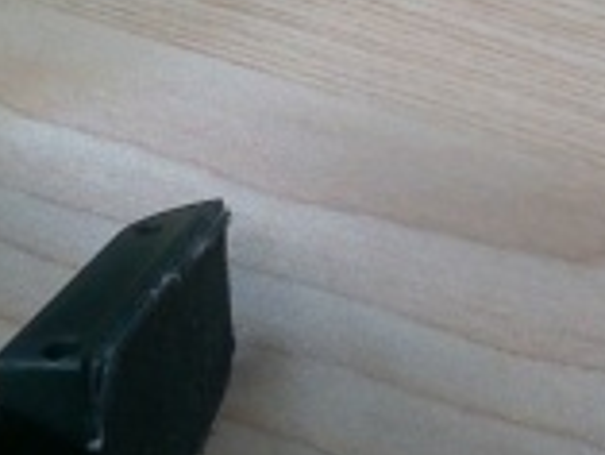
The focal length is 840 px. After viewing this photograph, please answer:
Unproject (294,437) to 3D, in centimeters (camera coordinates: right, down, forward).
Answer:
(-0.1, 2.5, 10.2)

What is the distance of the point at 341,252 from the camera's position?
0.371ft

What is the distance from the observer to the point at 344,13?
13.4 centimetres

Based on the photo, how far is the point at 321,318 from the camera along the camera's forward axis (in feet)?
0.357

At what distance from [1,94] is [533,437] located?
0.093 metres

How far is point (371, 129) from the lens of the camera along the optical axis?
12.2 centimetres

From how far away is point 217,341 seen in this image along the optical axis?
3.68 inches

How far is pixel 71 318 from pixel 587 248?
0.224 feet

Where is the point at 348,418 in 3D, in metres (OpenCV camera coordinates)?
(0.006, 0.023, 0.102)

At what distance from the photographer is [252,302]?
0.111 metres

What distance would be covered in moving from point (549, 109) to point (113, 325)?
0.077 metres

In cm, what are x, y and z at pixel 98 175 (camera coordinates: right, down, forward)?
(-2.8, -0.7, 12.5)

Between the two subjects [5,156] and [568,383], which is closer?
[568,383]

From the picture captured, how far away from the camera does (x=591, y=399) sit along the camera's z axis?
98mm

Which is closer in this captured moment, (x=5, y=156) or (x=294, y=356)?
(x=294, y=356)

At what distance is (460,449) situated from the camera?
0.322 feet

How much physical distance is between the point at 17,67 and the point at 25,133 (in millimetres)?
13

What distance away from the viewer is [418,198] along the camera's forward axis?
0.116 meters

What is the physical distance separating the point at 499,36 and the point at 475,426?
6.2 cm
